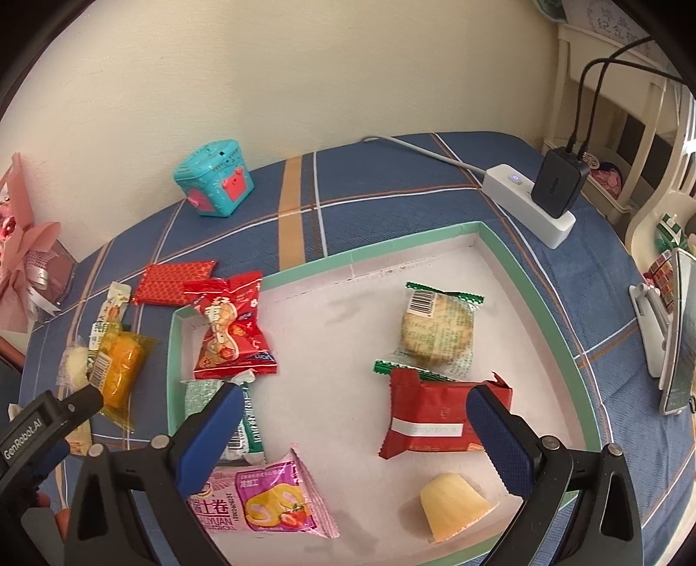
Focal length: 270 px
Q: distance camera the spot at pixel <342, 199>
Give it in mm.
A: Roughly 283 millimetres from the viewpoint.
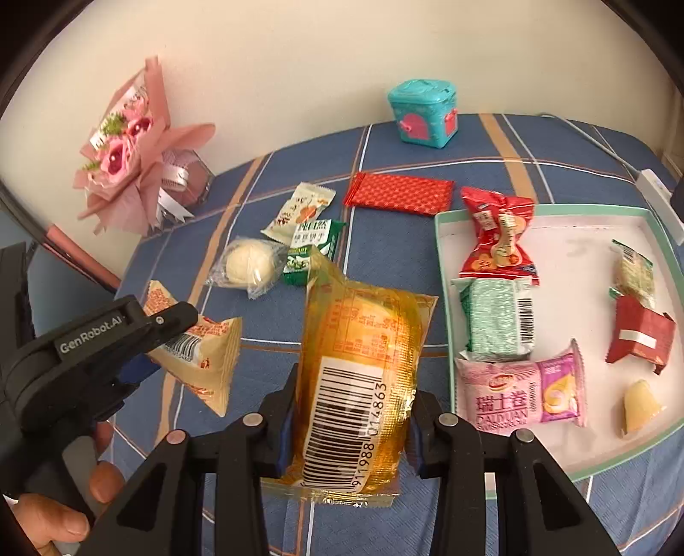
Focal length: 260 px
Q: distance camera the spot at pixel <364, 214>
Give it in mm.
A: Roughly 287 millimetres from the viewpoint.
